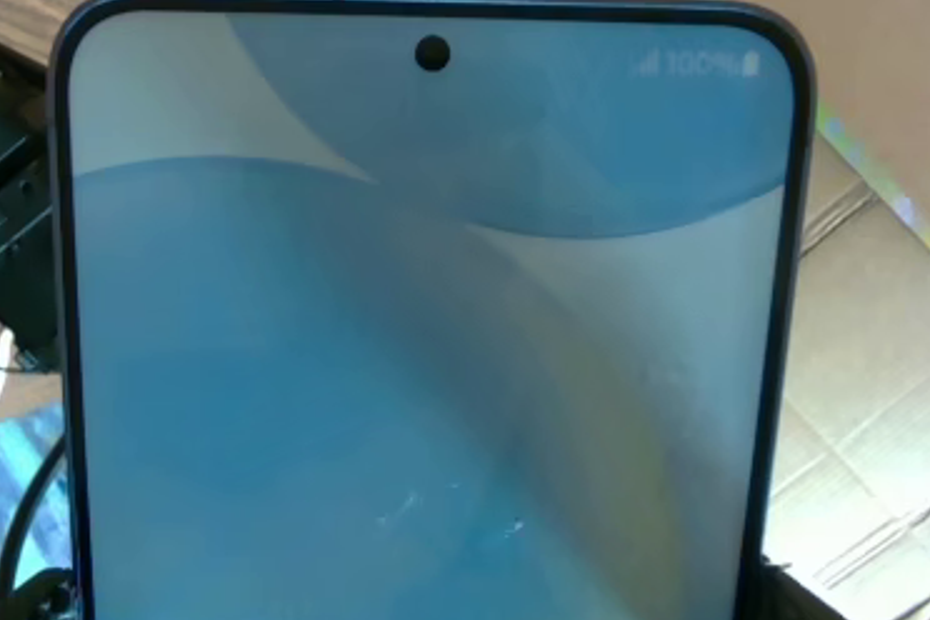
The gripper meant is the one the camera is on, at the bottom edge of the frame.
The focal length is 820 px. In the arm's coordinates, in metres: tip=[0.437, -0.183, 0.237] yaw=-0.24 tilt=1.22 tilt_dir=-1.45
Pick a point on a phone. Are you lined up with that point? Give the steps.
Phone: at (426, 213)
Spot straight below the gripper: (379, 616)
Offset right in the picture ≈ 0.034 m
Offset up in the picture ≈ 0.018 m
Picture right, in the arm's axes = (cos(yaw), sin(yaw)) = (cos(-0.24), sin(-0.24)) = (0.971, -0.238)
Picture up, in the arm's axes = (-sin(yaw), cos(yaw)) = (0.238, 0.971)
Move = offset right * picture right + offset up * picture up = 0.034 * (0.971, -0.238) + 0.018 * (0.238, 0.971) = (0.037, 0.009) m
Target = tip + move = (0.437, -0.183) + (0.037, 0.009) = (0.474, -0.174) m
Distance to move = sqrt(0.037^2 + 0.009^2) = 0.038 m
Lined up (within 0.02 m)? 0.038 >= 0.02, so no
